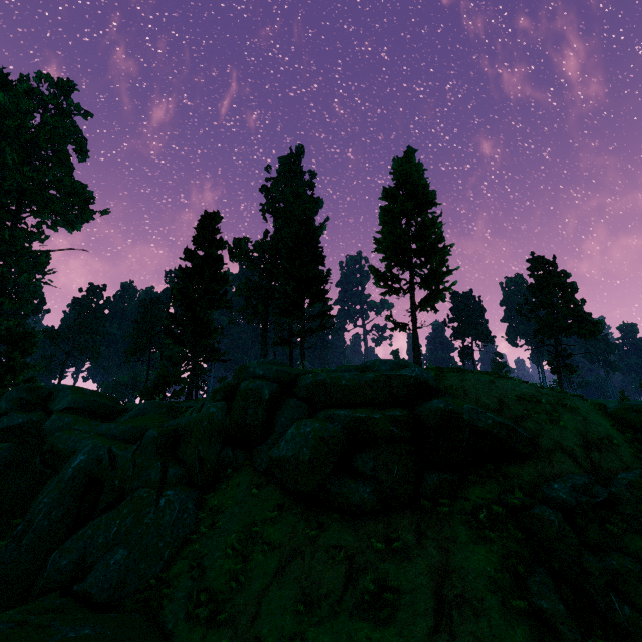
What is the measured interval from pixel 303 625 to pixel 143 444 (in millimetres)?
10238

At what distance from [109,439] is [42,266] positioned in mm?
37610

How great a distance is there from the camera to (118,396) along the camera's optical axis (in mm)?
71750

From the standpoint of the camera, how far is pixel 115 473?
13328 millimetres

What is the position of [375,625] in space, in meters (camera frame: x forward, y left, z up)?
(6.93, -1.18, -6.57)

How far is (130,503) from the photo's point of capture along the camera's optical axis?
39.4ft

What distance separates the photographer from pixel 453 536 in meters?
8.08

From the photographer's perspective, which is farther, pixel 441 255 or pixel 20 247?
pixel 20 247

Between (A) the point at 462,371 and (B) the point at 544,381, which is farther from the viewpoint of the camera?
(B) the point at 544,381

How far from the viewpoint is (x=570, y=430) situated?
411 inches

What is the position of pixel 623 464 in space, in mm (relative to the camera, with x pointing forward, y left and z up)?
(9492, -8943, -4257)

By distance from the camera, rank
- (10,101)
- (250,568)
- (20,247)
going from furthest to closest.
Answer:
(10,101) → (20,247) → (250,568)

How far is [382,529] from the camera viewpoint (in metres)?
8.65

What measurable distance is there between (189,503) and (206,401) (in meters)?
5.17

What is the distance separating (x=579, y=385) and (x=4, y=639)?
9251cm

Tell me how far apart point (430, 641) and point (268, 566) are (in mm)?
4443

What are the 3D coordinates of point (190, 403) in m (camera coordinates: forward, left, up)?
(21.17, 8.63, -5.46)

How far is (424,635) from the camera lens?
668cm

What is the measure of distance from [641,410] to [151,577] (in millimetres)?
17694

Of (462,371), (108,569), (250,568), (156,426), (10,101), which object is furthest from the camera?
(10,101)

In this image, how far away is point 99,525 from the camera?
11.6 meters

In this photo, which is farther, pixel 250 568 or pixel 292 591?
pixel 250 568

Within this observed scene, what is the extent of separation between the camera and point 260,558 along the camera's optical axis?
9.27 m
